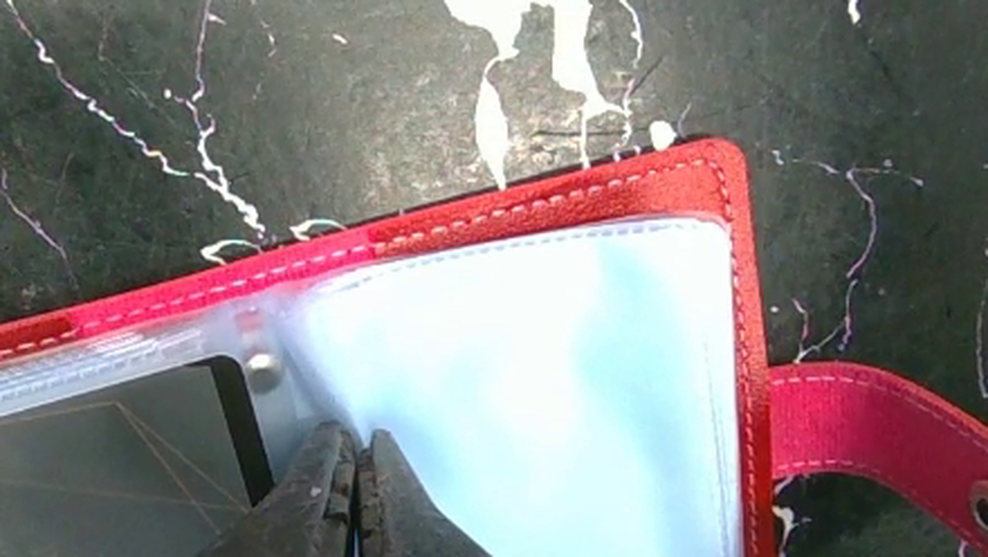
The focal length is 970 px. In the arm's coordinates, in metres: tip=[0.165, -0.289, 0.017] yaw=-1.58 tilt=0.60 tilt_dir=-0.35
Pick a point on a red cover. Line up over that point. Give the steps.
Red cover: at (681, 183)
Where the gripper would land: (348, 439)
Error right in the picture ≈ 0.051 m
Error up in the picture ≈ 0.038 m
Picture right, in the arm's axes = (cos(yaw), sin(yaw)) = (cos(-1.58), sin(-1.58)) = (-0.009, -1.000)
Picture up, in the arm's axes = (-sin(yaw), cos(yaw)) = (1.000, -0.009)
Move = error right × picture right + error up × picture up = 0.051 × (-0.009, -1.000) + 0.038 × (1.000, -0.009) = (0.038, -0.051) m
Goal = tip + move = (0.165, -0.289) + (0.038, -0.051) = (0.203, -0.340) m
Length of the move = √(0.038² + (-0.051)²) = 0.064 m
Already lined up (within 0.02 m)? 0.064 ≥ 0.02, so no
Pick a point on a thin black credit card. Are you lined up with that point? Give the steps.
Thin black credit card: at (46, 508)
Where the gripper would land: (348, 439)
Error right in the picture ≈ -0.046 m
Error up in the picture ≈ -0.005 m
Picture right, in the arm's axes = (cos(yaw), sin(yaw)) = (cos(-1.58), sin(-1.58)) = (-0.009, -1.000)
Picture up, in the arm's axes = (-sin(yaw), cos(yaw)) = (1.000, -0.009)
Move = error right × picture right + error up × picture up = -0.046 × (-0.009, -1.000) + (-0.005) × (1.000, -0.009) = (-0.005, 0.046) m
Goal = tip + move = (0.165, -0.289) + (-0.005, 0.046) = (0.160, -0.243) m
Length of the move = √((-0.005)² + 0.046²) = 0.046 m
Lined up (within 0.02 m)? 0.046 ≥ 0.02, so no
